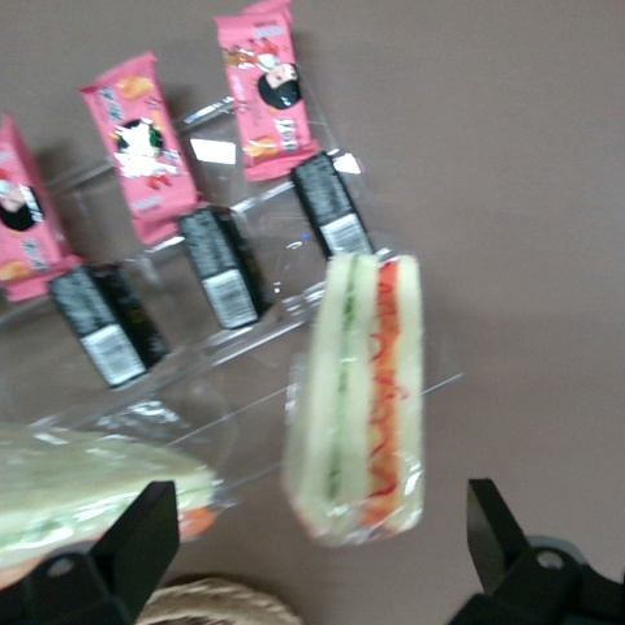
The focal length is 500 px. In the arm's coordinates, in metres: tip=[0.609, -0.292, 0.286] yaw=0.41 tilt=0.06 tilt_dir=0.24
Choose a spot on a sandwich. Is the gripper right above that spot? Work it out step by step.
Sandwich: at (360, 402)
Where the gripper would land: (327, 414)
Offset right in the image ≈ 0.014 m
Offset up in the image ≈ 0.003 m
Image right, in the arm's axes = (cos(yaw), sin(yaw)) = (cos(0.41), sin(0.41)) = (0.917, 0.399)
Image up, in the arm's axes = (-sin(yaw), cos(yaw)) = (-0.399, 0.917)
Move = offset right × image right + offset up × image up = 0.014 × (0.917, 0.399) + 0.003 × (-0.399, 0.917) = (0.012, 0.008) m
New position = tip + move = (0.609, -0.292) + (0.012, 0.008) = (0.621, -0.284) m
Length of the move = √(0.012² + 0.008²) = 0.014 m
Lined up (within 0.02 m)? 0.014 < 0.02, so yes
